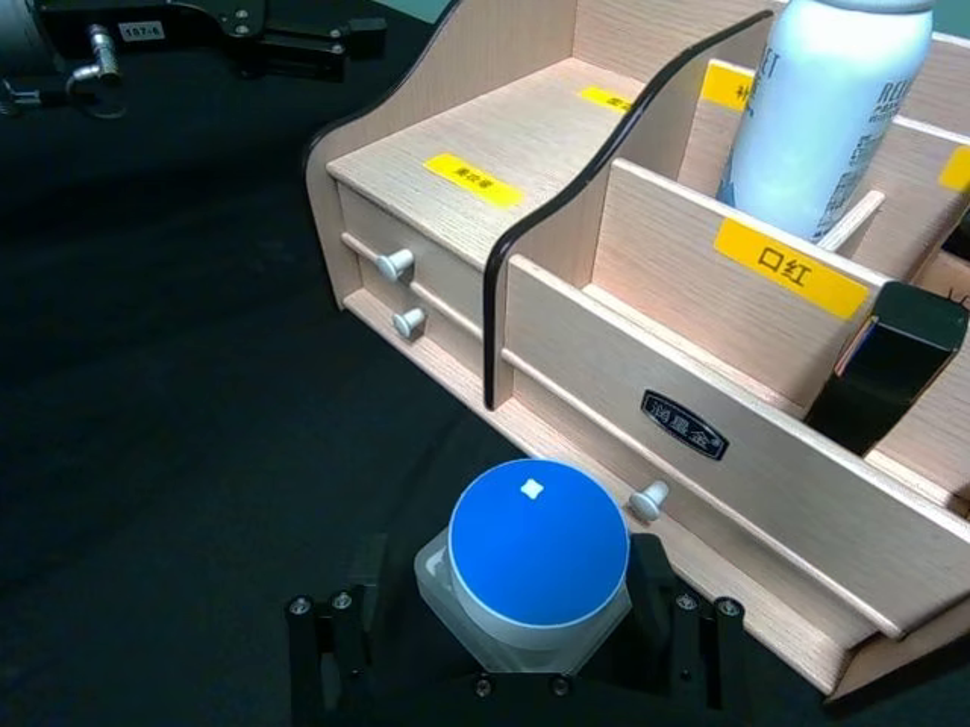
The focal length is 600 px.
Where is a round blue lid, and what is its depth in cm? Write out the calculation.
Location: (531, 553)
Edges: (449, 543), (628, 543)
Span in pixels = 628 - 449 = 179 px
Actual span: about 5.2 cm
Distance from the camera = focal length * actual span / span in pixels = 600 * 5.2 / 179 = 17.4 cm
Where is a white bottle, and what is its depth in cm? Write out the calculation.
Location: (825, 114)
Edges: (759, 67), (885, 130)
Span in pixels = sqrt((885 - 759)^2 + (130 - 67)^2) = 141 px
Actual span: about 4.3 cm
Distance from the camera = focal length * actual span / span in pixels = 600 * 4.3 / 141 = 18.3 cm
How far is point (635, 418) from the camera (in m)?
0.204
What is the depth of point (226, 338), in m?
0.307
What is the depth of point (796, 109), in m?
0.180
